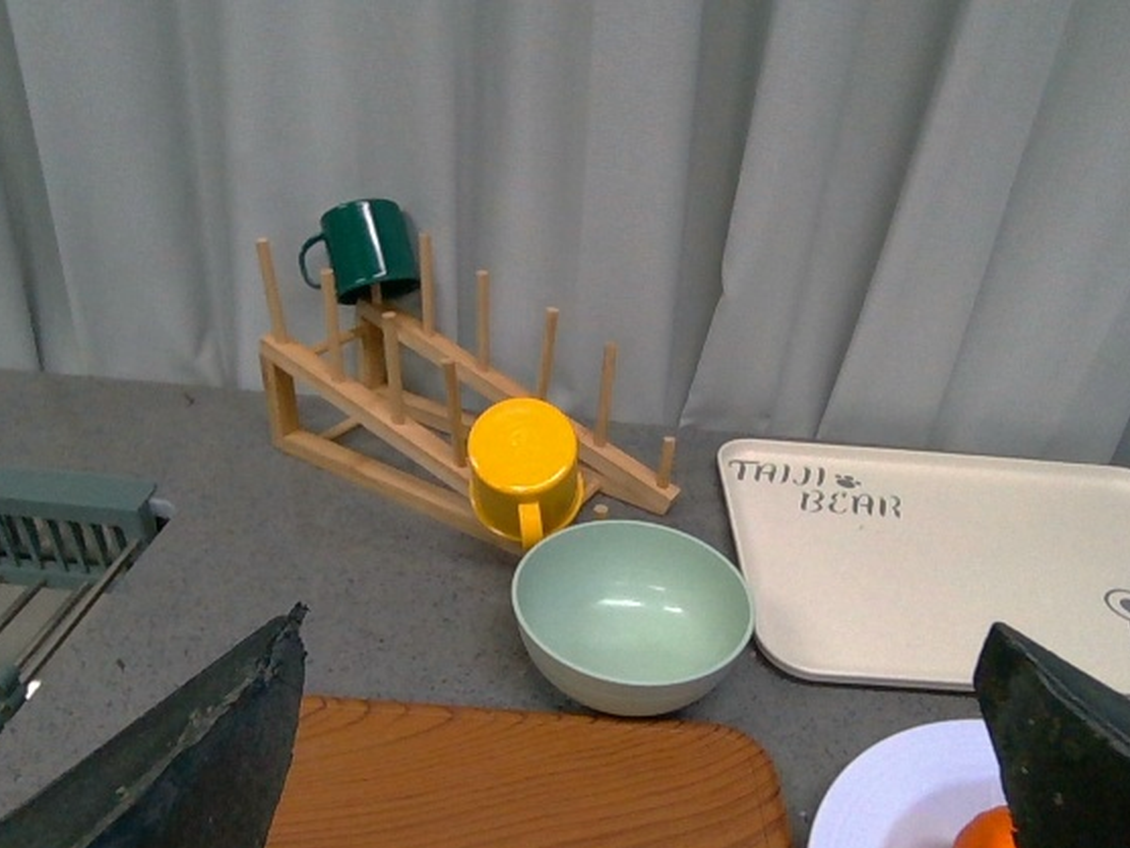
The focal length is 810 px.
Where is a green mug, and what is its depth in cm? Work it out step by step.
Position in the image: (366, 245)
Edge pixels: (358, 200), (358, 301)
Apparent size = 301 - 200 = 101 px
Physical size ~ 8.2 cm
Distance from the camera = focal length * physical size / apparent size = 810 * 8.2 / 101 = 65.8 cm
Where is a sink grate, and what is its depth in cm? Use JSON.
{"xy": [11, 550], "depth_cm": 63.9}
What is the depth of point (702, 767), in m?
0.422
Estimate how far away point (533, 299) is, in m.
0.694
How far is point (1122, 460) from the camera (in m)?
0.757
